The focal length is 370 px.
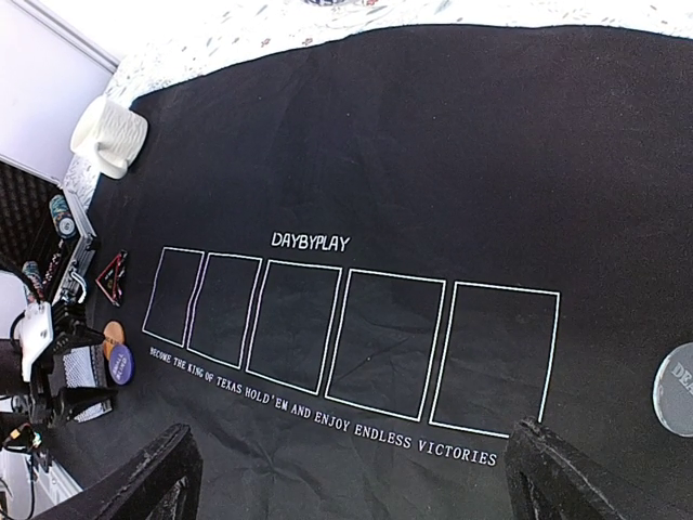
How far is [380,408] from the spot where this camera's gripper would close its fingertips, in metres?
0.15

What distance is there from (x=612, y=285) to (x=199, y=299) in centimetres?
33.7

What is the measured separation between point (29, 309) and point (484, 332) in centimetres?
37.7

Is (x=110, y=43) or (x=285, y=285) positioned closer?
(x=285, y=285)

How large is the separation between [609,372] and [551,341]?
4.4 centimetres

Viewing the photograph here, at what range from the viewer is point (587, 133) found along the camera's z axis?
22.2 cm

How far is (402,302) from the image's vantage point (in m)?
0.25

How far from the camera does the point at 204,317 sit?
12.57 inches

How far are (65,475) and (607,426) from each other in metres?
0.65

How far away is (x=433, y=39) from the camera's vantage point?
0.985 ft

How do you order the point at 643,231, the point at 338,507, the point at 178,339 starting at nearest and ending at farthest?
the point at 643,231 < the point at 338,507 < the point at 178,339

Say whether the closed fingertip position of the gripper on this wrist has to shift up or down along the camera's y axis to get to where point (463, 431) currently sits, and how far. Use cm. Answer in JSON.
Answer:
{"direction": "down", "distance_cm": 5.7}

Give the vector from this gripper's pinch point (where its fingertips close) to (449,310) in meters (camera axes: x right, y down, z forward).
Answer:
(0.065, -0.018, 0.141)

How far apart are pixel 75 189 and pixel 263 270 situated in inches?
20.47

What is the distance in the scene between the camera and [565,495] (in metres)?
0.06

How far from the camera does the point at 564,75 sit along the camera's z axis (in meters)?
0.24

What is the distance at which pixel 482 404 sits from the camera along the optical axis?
0.684 ft

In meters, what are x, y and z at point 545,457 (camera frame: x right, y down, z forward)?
(0.049, 0.050, 0.074)

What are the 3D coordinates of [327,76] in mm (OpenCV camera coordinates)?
(-21, -183, 340)

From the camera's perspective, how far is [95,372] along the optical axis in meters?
0.35

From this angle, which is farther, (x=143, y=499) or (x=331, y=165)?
(x=331, y=165)

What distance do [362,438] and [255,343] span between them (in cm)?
11.5

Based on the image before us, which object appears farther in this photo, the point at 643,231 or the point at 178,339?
the point at 178,339

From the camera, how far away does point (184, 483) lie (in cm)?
8.4

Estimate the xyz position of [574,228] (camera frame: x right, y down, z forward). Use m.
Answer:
(0.150, -0.020, 0.213)

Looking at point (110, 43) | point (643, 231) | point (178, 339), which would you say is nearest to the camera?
point (643, 231)

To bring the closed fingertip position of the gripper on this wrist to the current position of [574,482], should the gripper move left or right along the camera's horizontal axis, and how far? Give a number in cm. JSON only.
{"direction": "right", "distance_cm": 4.8}
